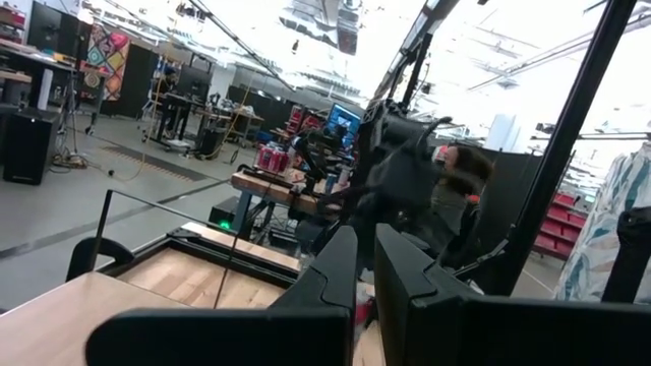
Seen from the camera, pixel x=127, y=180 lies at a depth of 3.92 m.
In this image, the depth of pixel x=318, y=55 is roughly 5.21 m.
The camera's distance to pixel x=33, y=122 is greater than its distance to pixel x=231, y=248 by 2.13 m.
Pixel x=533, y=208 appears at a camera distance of 0.69 m.
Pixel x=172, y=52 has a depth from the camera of 5.31 m.
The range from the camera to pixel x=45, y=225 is 2.43 m.
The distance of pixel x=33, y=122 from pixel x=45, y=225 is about 1.15 m.
